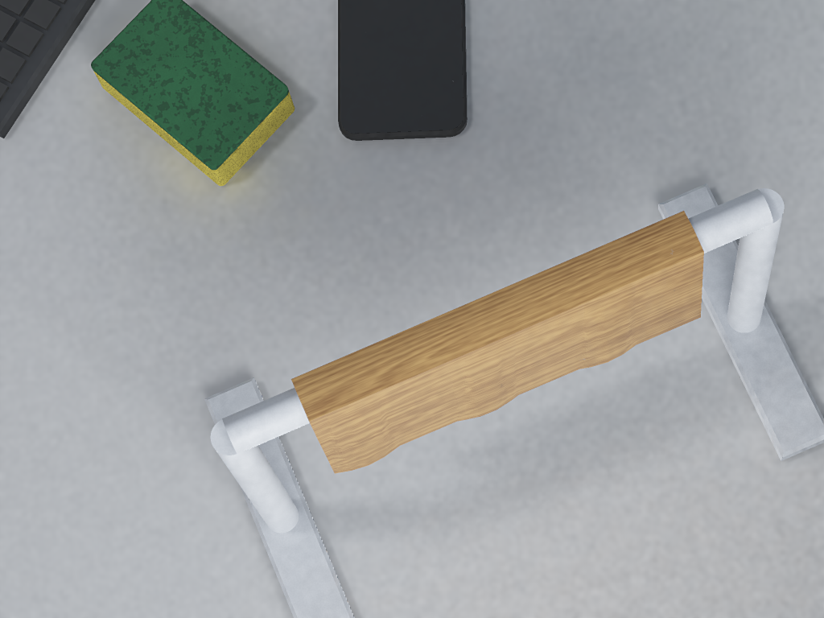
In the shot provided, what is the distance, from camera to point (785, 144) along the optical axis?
133.7cm

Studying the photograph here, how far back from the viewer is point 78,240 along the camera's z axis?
4.446 feet

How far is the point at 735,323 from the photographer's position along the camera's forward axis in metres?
1.284

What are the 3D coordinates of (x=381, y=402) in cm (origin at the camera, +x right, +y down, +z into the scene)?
(-1.5, 4.5, 111.8)

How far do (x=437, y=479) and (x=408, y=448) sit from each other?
0.024m

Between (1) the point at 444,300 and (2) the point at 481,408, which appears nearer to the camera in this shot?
(2) the point at 481,408

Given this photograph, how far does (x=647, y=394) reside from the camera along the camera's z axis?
1.301 meters

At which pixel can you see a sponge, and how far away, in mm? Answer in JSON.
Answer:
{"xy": [194, 87], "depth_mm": 1341}

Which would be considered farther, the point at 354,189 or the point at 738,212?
the point at 354,189

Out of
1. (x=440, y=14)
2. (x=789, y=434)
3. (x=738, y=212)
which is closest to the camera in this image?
(x=738, y=212)

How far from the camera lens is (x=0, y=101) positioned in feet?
4.492

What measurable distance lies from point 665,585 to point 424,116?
301 millimetres

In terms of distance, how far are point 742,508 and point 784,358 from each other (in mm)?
85

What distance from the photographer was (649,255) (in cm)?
110.9

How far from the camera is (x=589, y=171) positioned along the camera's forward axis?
134.2 centimetres

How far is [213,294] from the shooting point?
133.9cm

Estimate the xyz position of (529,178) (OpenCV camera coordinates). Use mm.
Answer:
(67, -75, 1344)

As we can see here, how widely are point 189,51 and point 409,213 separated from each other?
0.157 meters
